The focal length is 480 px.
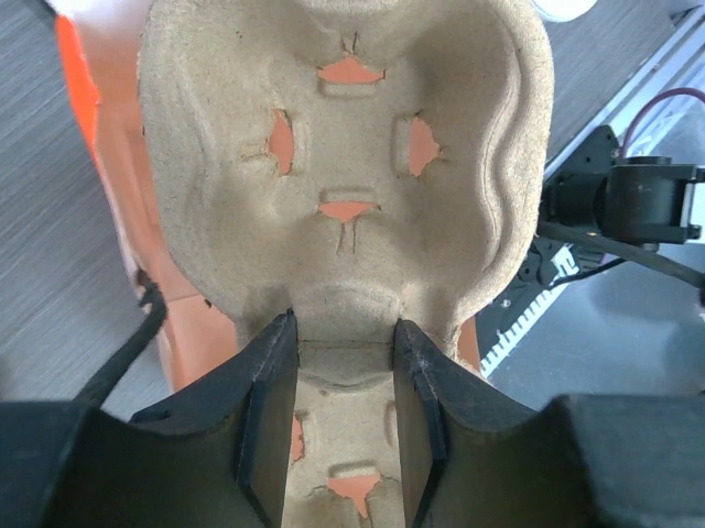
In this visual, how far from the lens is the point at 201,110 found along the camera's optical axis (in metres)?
0.119

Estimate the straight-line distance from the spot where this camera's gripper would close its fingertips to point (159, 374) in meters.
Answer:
0.303

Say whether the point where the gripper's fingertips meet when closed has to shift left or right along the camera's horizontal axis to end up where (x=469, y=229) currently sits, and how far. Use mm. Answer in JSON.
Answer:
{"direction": "right", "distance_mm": 36}

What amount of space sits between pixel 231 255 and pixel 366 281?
0.130ft

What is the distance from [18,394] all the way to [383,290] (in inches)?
13.92

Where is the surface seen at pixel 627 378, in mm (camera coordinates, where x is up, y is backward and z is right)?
(-153, -629, 366)

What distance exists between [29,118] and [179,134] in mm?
294

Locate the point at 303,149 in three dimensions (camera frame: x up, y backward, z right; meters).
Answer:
(0.036, -0.150, -0.015)

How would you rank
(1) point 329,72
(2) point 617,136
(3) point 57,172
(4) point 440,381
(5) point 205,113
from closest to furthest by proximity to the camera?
(4) point 440,381 < (5) point 205,113 < (1) point 329,72 < (3) point 57,172 < (2) point 617,136

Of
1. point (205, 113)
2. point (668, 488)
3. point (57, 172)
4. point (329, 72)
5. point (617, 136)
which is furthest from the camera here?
point (617, 136)

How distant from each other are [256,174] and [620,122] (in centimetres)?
56.3

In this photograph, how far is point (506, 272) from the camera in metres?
0.133

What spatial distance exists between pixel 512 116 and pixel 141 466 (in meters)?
0.110

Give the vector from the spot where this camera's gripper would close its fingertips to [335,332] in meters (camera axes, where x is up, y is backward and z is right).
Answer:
(-0.002, 0.007, -0.002)

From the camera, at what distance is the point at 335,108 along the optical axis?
146 mm

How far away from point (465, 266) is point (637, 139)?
1.825 ft

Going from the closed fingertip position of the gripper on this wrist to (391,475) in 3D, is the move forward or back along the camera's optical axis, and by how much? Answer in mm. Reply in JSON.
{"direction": "forward", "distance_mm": 24}

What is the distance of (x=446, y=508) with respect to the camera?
6.6cm

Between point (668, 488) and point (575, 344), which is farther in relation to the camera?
point (575, 344)

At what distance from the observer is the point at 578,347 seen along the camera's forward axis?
1.916ft

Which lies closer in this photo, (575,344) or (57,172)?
(57,172)

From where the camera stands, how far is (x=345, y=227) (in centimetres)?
15.0

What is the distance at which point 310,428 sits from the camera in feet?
0.535

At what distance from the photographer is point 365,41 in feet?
0.411

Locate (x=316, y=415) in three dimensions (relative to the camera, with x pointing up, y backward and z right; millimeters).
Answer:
(-52, -162, -12)

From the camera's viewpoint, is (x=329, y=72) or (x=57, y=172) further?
(x=57, y=172)

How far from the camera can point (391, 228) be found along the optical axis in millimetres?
153
